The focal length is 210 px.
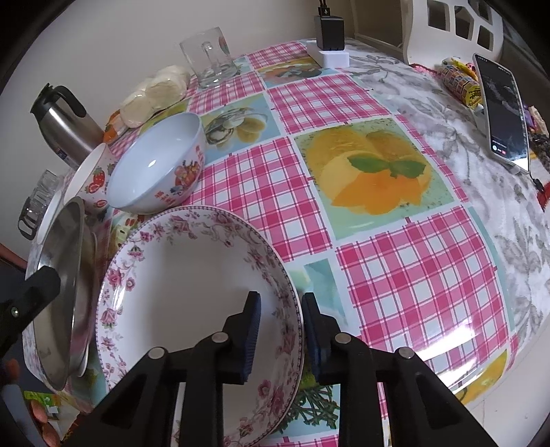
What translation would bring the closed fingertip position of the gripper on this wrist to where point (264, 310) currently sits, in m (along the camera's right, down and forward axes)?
(-0.010, 0.005, -0.004)

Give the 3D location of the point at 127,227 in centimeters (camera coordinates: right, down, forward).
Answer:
(-17.7, -1.7, 20.1)

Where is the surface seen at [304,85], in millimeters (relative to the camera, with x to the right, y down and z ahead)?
(35, -218, 233)

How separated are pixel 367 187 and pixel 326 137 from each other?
6.9 centimetres

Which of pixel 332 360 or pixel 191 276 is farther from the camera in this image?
pixel 191 276

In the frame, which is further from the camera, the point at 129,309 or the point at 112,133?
the point at 112,133

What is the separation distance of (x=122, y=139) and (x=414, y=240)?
0.519 metres

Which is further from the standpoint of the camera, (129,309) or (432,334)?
(129,309)

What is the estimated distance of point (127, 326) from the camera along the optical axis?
0.141 metres

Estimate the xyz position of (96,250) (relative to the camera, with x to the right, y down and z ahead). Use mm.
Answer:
(-244, 11, 205)

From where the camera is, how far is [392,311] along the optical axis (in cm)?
11.4

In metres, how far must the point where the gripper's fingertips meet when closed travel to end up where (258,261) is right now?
0.028

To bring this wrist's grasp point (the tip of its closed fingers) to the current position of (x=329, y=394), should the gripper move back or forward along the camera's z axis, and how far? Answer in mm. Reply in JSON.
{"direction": "back", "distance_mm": 27}

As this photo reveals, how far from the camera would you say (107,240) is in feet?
0.668

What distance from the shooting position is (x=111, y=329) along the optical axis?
0.434ft

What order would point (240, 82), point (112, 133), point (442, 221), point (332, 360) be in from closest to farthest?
point (332, 360) → point (442, 221) → point (240, 82) → point (112, 133)

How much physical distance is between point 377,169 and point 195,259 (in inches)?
6.45

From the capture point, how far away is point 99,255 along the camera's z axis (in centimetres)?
19.9

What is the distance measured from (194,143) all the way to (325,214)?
0.369 feet

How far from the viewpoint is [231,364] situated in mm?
67

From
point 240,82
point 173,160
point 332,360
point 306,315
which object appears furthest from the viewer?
point 240,82

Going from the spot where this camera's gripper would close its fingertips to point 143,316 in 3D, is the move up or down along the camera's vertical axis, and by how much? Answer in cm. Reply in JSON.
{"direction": "down", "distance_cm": 2.6}

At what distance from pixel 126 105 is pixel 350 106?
0.401 meters

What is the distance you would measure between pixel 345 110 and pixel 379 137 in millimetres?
58

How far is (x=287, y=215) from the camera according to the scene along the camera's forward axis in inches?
6.16

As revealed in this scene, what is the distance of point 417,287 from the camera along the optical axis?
115 millimetres

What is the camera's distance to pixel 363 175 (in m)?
0.156
